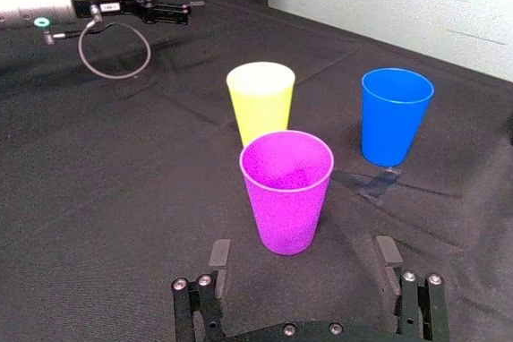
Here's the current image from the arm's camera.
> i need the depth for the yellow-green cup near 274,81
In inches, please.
14.1 inches.
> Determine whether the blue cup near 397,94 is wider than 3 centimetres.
Yes.
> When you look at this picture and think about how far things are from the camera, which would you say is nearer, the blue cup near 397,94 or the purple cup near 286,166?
The purple cup.
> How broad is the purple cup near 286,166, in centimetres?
5.6 centimetres.
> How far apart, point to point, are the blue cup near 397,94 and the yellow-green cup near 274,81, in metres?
0.126 metres.
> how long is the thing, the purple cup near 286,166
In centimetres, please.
9.0 centimetres.
